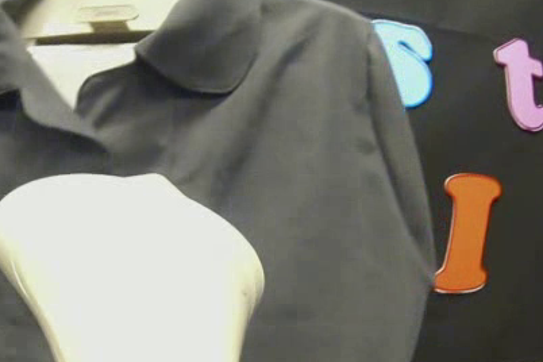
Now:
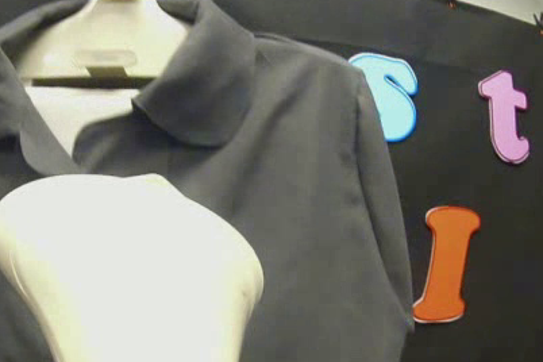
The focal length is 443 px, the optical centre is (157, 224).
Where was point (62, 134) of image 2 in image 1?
[65, 88]
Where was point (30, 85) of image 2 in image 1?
[32, 45]
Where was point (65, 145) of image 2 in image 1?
[68, 98]
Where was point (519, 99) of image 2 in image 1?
[535, 67]
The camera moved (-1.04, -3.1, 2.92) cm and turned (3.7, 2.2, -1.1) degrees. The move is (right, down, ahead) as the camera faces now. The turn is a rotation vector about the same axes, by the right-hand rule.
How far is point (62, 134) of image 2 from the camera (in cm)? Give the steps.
Same point in image 1: (65, 88)
Lens distortion: too large to triangulate
Depth by eye ≈ 29.0 cm
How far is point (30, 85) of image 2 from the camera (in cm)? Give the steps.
Same point in image 1: (32, 45)
Lens distortion: too large to triangulate
Depth by eye ≈ 32.8 cm
